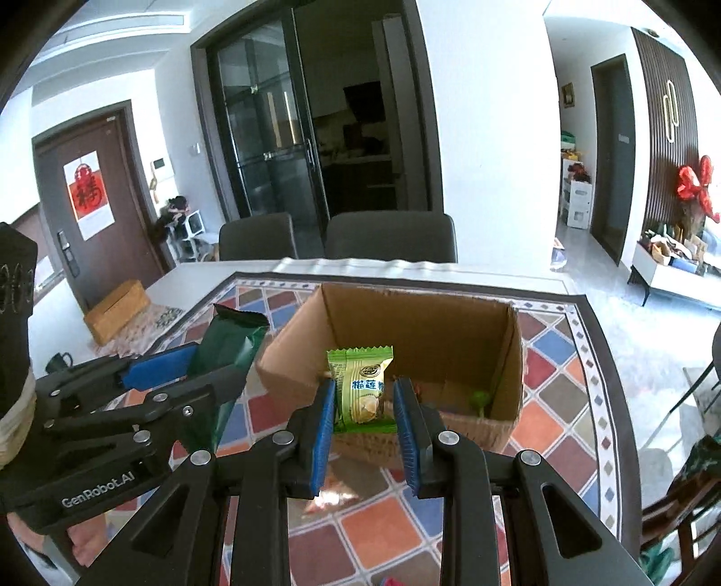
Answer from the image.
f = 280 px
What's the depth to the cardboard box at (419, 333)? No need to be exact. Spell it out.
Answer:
thirty-three centimetres
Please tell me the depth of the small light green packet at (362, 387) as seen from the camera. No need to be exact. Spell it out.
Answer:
eleven centimetres
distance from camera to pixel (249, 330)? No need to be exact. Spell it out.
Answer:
fourteen centimetres
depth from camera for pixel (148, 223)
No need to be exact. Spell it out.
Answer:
one hundred seventy-one centimetres
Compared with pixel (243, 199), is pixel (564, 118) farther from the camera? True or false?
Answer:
true
